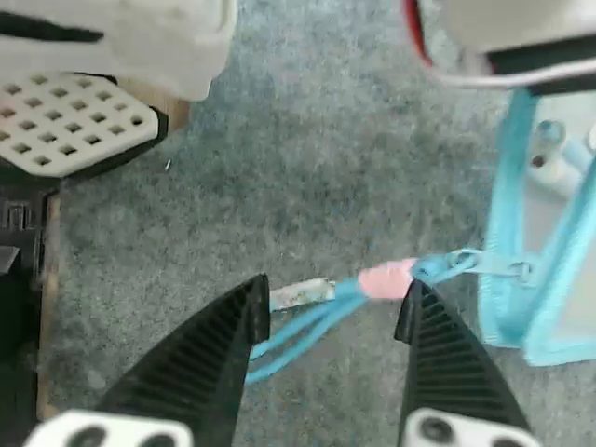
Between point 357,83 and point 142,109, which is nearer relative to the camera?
point 142,109

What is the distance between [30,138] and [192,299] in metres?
0.10

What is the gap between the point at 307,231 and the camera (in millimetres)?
225

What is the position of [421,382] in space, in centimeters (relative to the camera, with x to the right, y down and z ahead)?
(2.4, 3.3, 8.8)

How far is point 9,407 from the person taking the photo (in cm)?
18.5

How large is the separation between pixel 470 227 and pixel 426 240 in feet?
0.10

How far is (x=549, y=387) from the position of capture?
0.27 m

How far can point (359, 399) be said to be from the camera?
232 mm

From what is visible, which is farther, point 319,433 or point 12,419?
point 319,433

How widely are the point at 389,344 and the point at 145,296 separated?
13.3 centimetres

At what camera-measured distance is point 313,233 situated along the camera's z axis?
0.742ft

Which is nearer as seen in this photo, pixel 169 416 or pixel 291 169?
pixel 169 416

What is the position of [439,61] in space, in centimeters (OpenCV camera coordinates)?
(7.7, -9.4, 24.4)

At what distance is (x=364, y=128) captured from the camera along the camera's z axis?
0.23 meters

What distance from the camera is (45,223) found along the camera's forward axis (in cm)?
19.2

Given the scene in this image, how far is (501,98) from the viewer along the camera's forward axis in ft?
0.84

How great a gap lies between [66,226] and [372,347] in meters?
0.17

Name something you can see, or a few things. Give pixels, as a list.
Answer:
- pull cord (318, 314)
